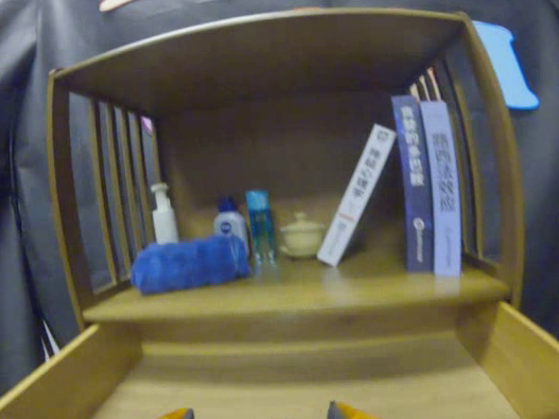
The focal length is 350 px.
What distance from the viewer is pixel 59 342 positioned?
69.7cm

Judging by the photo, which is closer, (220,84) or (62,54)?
(220,84)

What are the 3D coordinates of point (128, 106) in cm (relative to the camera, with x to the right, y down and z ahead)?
(-28.9, -24.9, 62.3)

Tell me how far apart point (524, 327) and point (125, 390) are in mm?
470

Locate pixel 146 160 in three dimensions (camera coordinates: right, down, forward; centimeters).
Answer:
(-28.3, -13.2, 71.6)

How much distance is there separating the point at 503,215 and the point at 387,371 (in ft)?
0.84

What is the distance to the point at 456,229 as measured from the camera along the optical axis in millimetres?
396

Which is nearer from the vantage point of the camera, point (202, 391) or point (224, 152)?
point (202, 391)

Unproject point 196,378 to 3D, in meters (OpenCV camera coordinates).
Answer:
(-0.105, 0.241, 0.380)

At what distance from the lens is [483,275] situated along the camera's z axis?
0.38 meters

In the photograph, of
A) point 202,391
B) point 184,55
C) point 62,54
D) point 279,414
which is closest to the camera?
point 279,414

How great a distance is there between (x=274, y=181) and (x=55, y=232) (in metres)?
0.53

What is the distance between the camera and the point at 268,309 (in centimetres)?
34.4

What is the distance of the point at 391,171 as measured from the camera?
2.178 ft

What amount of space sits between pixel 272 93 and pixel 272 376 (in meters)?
0.59

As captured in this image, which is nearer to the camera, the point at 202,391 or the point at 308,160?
the point at 202,391

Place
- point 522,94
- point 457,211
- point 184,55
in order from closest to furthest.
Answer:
point 457,211, point 184,55, point 522,94

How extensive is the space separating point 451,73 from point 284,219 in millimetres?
455

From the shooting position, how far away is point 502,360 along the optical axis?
0.29 m

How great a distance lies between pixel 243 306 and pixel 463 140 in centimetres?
39.3

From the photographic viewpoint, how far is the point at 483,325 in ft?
1.16

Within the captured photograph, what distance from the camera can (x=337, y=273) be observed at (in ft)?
1.57

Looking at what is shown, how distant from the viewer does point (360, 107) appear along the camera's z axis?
0.70m
